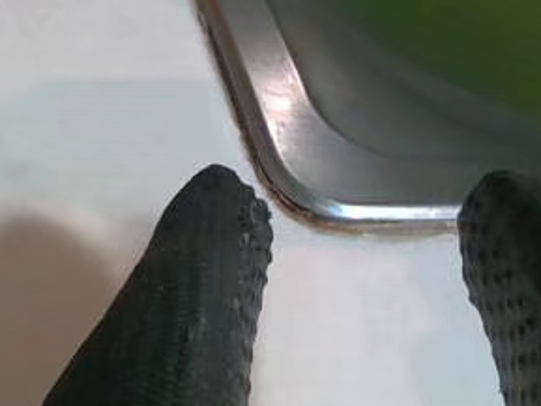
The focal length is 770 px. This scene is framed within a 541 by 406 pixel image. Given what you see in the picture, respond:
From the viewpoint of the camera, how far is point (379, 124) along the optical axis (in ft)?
0.638

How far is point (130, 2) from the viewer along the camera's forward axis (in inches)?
7.86

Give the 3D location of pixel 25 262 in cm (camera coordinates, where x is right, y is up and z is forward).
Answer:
(-4.3, -1.0, 13.6)

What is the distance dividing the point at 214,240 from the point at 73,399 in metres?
0.024

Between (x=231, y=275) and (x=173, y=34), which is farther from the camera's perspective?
(x=173, y=34)

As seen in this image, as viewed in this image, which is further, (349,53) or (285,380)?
(349,53)

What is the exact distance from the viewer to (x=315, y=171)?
171mm

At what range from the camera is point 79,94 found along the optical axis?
0.554 ft

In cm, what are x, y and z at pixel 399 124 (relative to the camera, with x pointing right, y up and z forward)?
(3.4, 2.1, 19.8)

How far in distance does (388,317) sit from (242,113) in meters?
0.061

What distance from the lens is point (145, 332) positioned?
69 millimetres

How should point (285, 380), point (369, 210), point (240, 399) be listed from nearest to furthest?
point (240, 399)
point (285, 380)
point (369, 210)

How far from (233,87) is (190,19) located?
2.8 cm

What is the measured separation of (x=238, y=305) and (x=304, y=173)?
0.092 m

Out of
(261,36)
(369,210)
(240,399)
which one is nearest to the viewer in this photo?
(240,399)

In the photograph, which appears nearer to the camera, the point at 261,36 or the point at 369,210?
the point at 369,210

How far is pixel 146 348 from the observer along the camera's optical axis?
0.221 feet

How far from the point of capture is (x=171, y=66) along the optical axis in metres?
0.186

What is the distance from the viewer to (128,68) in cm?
18.0

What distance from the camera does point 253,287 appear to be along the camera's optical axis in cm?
9.1

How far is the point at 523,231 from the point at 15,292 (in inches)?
3.42

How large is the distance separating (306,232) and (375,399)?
38mm

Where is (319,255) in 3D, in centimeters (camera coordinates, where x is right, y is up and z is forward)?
(1.0, -1.1, 15.8)
